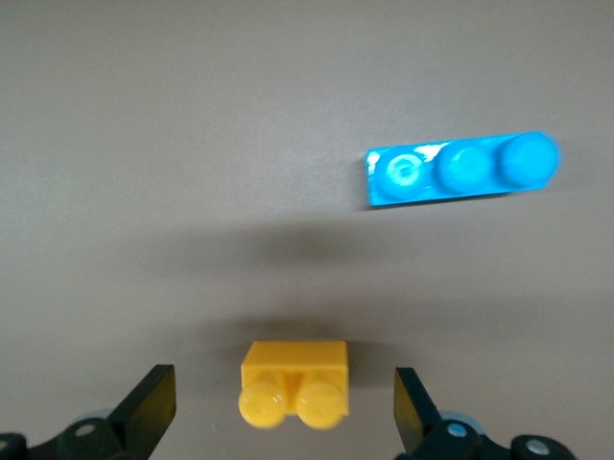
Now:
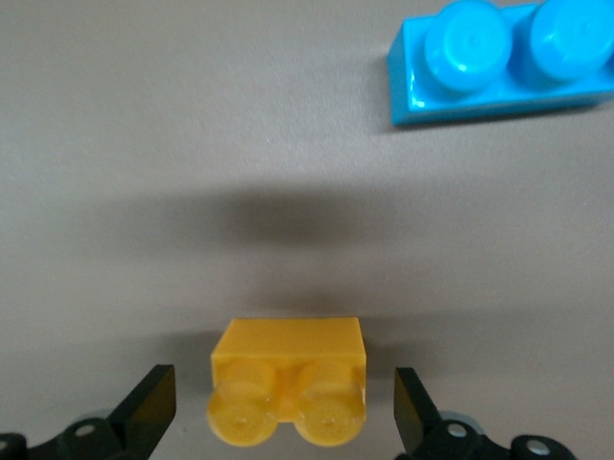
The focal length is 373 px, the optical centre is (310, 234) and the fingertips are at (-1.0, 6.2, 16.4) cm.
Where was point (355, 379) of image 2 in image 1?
[340, 384]
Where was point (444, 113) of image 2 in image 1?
[398, 203]
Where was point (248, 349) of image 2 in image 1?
[266, 362]
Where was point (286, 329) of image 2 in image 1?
[292, 349]
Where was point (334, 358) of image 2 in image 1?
[325, 369]
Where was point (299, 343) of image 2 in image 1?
[301, 359]
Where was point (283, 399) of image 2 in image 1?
[290, 396]
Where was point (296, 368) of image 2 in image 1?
[299, 375]
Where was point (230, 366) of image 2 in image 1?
[254, 373]
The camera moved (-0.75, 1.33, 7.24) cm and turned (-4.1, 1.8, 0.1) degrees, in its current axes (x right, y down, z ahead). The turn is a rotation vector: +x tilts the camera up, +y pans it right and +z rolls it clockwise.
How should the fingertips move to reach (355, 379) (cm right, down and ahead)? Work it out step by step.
Match in image 1: (340, 384)
Lens distortion: small
Corrected for the turn = (340, 384) rotated by (4.1, -1.8, -0.1) degrees = (328, 354)
Shift in x = 328 - 355 = -27 px
Pixels from centre = 328 - 310 = 18 px
Depth = (focal length * move right - pixels from centre * move ahead) / shift = (373 * (-0.75) - 18 * 7.24) / (-27) = (-279.75 - 130.32) / (-27) = -410.07 / (-27) = 15.2 cm
Right of the camera = (x - centre x) * depth / focal length = (355 - 310) * 15.2 / 373 = 1.8 cm
Down from the camera = (y - centre y) * depth / focal length = (379 - 234) * 15.2 / 373 = 5.9 cm
From the fingertips = (right, down, depth) - fingertips = (1.8, 5.9, 15.2) - (-1.0, 6.2, 16.4) = (2.8, -0.3, -1.2) cm
Between the fingers? maybe
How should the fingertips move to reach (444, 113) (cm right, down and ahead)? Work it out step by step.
Match in image 1: (398, 203)
Lens distortion: small
Corrected for the turn = (398, 203) rotated by (4.1, -1.8, -0.1) degrees = (386, 176)
Shift in y = 176 - 113 = 63 px
Pixels from centre = 176 - 234 = -58 px
Depth = (focal length * move down - pixels from centre * move ahead) / shift = (373 * 1.33 - (-58) * 7.24) / 63 = (496.09 - (-419.92)) / 63 = 916.01 / 63 = 14.5 cm
Right of the camera = (x - centre x) * depth / focal length = (444 - 310) * 14.5 / 373 = 5.2 cm
Down from the camera = (y - centre y) * depth / focal length = (113 - 234) * 14.5 / 373 = -4.7 cm
From the fingertips = (right, down, depth) - fingertips = (5.2, -4.7, 14.5) - (-1.0, 6.2, 16.4) = (6.2, -10.9, -1.9) cm
Between the fingers? no
